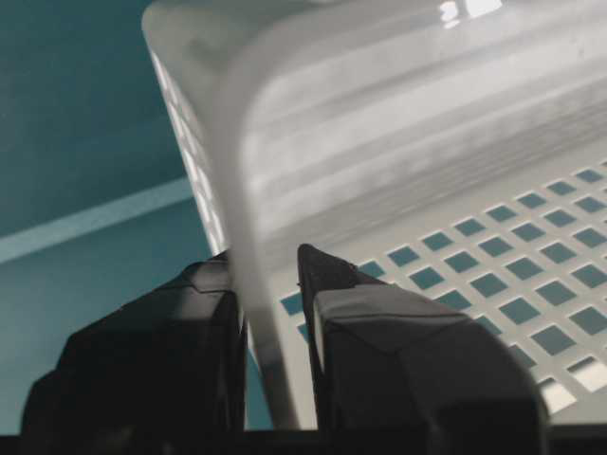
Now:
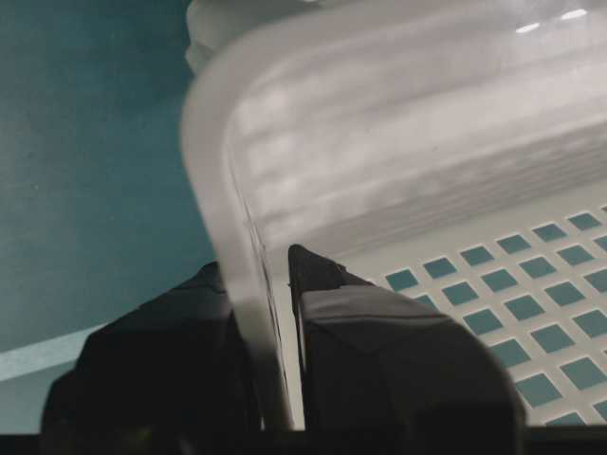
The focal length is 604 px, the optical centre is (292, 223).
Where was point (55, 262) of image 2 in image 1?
[14, 173]
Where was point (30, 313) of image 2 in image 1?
out of view
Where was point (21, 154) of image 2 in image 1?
out of view
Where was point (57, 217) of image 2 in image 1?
[14, 140]
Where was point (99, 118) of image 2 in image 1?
[39, 67]
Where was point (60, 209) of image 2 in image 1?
[16, 133]
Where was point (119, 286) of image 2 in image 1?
[62, 192]
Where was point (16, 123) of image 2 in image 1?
out of view
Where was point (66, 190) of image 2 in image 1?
[20, 119]
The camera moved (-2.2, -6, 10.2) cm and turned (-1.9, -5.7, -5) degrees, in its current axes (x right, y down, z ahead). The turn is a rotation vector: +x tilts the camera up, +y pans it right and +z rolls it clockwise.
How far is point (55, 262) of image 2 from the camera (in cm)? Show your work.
Same point in image 1: (14, 173)
Lens distortion: small
Corrected for the turn = (14, 173) rotated by (1.9, 5.7, 5) degrees = (89, 134)
Shift in y = 134 - 262 = -128 px
Pixels from centre = 134 - 223 = -89 px
Depth = (focal length · move down - pixels from centre · move ahead) / shift = (604 · (-6) - (-89) · 10.2) / (-128) = (-3624 - (-907.8)) / (-128) = -2716.2 / (-128) = 21.2 cm
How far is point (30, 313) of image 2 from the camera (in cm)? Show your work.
Same point in image 1: out of view, so can't triangulate
Depth by eye ≈ 22.2 cm
